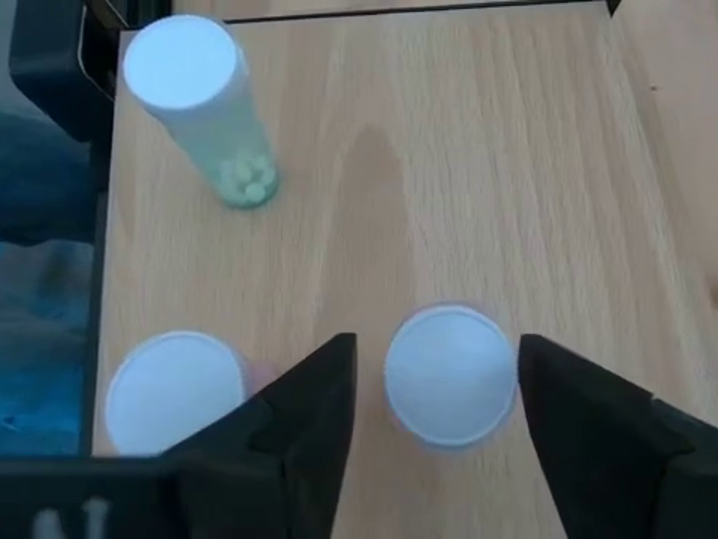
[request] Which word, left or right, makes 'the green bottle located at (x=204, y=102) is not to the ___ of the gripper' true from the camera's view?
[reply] right
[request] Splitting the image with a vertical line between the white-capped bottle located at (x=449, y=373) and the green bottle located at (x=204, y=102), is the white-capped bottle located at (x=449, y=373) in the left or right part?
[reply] right
